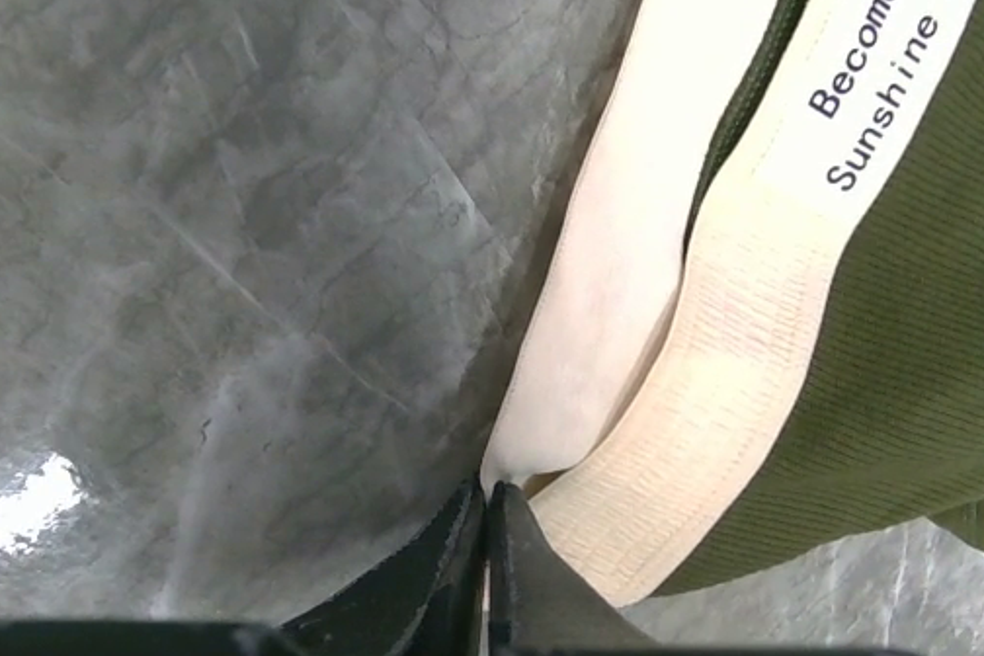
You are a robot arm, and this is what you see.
depth at the printed label ... 142 mm.
the printed label offset left or right ... Right: 70 mm.
